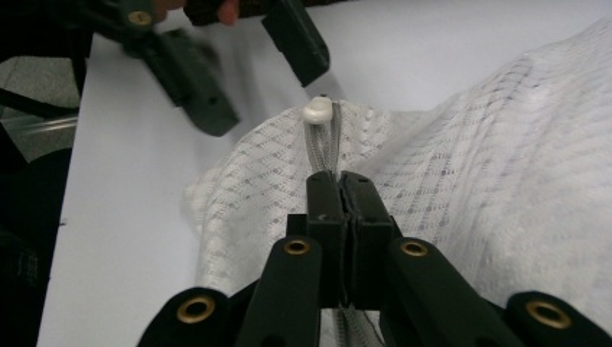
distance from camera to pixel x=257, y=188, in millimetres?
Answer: 135 millimetres
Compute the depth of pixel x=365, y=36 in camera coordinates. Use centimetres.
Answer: 23.4 centimetres
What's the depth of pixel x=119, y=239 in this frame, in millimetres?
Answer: 143 millimetres
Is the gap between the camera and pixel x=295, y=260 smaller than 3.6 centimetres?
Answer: no
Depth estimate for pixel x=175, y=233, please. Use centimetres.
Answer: 14.4 centimetres
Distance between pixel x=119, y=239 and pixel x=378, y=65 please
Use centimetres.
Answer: 18.4 centimetres
